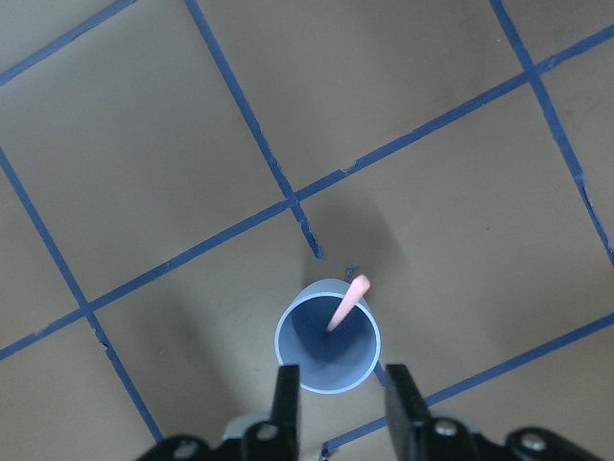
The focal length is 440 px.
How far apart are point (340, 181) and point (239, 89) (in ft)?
0.418

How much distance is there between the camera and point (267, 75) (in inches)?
16.23

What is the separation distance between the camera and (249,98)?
41.6cm

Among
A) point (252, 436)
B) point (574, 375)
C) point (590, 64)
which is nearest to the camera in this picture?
point (252, 436)

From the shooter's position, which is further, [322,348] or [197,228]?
[197,228]

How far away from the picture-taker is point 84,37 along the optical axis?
421 mm

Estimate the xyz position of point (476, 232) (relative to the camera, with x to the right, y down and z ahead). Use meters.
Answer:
(0.153, 0.005, 0.415)

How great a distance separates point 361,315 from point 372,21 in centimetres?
26.7

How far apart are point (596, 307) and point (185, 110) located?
16.89 inches

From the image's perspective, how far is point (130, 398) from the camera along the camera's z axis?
1.504ft

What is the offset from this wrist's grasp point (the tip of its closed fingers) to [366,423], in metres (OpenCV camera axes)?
(0.043, 0.135, 0.284)

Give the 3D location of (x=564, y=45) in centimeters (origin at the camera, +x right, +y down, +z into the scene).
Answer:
(22.3, -16.1, 39.1)

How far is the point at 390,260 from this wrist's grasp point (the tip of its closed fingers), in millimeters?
273

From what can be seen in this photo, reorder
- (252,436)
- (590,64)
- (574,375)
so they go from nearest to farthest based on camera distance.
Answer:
(252,436), (590,64), (574,375)

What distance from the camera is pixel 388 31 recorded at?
40.0 centimetres

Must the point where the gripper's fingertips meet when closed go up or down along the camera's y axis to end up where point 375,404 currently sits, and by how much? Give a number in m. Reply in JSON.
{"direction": "down", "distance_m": 0.116}

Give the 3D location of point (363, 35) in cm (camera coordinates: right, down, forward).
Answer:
(4.6, -17.5, 40.2)

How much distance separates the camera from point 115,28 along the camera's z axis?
0.418 metres

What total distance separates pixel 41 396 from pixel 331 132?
0.407 m

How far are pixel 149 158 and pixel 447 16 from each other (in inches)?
12.04

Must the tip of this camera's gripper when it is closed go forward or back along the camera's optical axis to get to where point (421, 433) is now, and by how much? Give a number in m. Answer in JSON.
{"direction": "back", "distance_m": 0.046}

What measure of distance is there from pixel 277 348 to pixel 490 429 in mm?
250

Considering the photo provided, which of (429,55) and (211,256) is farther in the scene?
(211,256)

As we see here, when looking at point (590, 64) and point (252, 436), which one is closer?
point (252, 436)

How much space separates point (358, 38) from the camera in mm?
403

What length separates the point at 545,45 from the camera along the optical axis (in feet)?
1.286

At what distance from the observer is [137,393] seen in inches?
18.00
